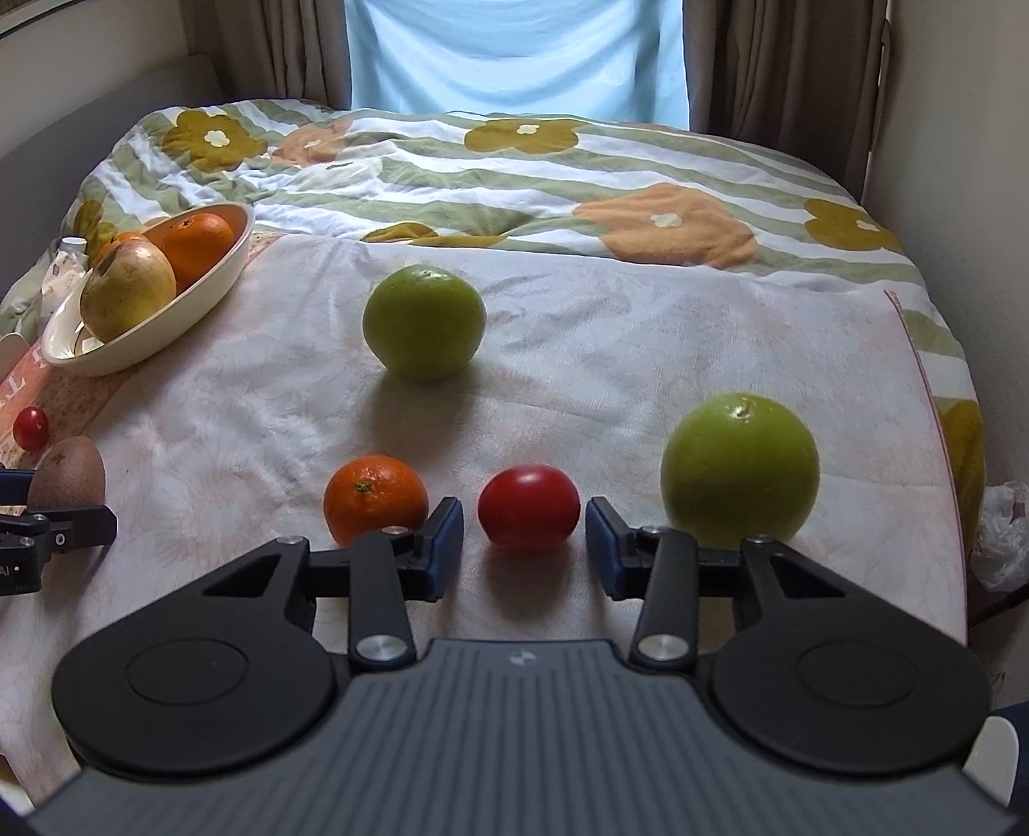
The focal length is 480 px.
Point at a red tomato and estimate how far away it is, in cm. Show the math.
Position in the image: (528, 507)
Edge pixels: (477, 512), (580, 506)
Span in pixels = sqrt((580 - 477)^2 + (512 - 506)^2) = 103 px
Actual span: about 3.1 cm
Distance from the camera = focal length * actual span / span in pixels = 480 * 3.1 / 103 = 14.4 cm
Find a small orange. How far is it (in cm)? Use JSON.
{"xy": [375, 494], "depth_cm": 14.6}
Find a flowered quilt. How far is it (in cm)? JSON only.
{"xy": [515, 174], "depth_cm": 81.7}
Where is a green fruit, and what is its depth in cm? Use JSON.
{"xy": [739, 466], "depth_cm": 12.9}
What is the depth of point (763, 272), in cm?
59.9
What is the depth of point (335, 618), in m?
0.140
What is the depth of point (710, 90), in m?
1.057
